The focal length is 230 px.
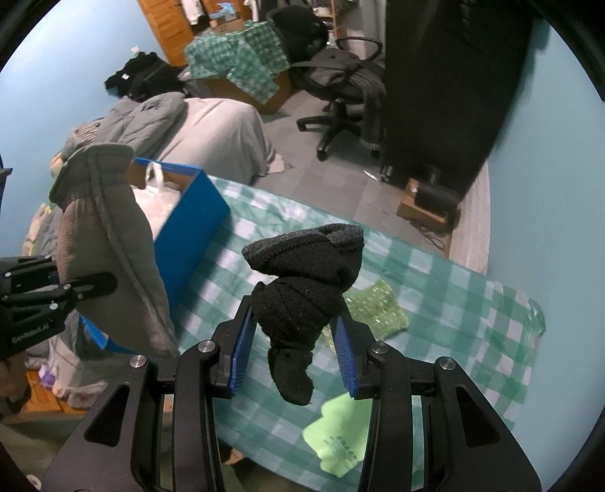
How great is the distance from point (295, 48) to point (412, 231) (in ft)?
3.606

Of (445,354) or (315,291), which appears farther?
(445,354)

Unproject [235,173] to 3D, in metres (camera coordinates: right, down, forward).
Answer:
(-0.298, -0.378, 1.165)

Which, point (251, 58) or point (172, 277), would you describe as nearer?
point (172, 277)

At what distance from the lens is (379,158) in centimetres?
124.9

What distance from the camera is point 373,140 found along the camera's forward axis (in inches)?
42.90

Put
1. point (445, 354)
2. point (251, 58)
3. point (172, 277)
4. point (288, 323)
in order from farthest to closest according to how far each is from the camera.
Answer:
point (251, 58)
point (172, 277)
point (445, 354)
point (288, 323)

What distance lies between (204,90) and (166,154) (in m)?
1.055

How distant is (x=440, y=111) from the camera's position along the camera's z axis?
613 millimetres

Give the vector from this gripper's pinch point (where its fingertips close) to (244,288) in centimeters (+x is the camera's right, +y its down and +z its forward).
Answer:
(-7.1, 2.6, 20.4)

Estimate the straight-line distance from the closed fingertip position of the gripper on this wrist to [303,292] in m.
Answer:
0.039

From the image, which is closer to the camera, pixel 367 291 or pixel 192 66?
pixel 367 291

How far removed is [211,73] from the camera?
4.324ft

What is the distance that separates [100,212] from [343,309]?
6.92 inches

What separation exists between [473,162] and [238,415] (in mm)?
1091

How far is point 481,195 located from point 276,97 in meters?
1.572

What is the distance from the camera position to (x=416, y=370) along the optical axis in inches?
2.59

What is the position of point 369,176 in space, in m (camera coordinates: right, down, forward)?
(0.433, -0.388, 1.217)

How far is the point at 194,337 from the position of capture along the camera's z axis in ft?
1.028

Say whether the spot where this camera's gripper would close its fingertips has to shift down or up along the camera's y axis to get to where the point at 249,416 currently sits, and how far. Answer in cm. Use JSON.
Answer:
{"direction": "down", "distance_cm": 19.6}

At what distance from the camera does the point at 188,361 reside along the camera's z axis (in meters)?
0.067

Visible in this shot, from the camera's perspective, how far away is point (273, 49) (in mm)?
1249

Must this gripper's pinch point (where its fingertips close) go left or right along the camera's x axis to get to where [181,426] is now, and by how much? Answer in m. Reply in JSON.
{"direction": "left", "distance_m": 0.029}

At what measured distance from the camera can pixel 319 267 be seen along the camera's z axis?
0.318 feet

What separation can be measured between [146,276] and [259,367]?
195 mm

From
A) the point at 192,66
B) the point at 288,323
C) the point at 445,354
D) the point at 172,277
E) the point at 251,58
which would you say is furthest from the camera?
the point at 192,66

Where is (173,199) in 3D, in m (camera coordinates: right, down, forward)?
(-0.194, -0.075, 0.340)
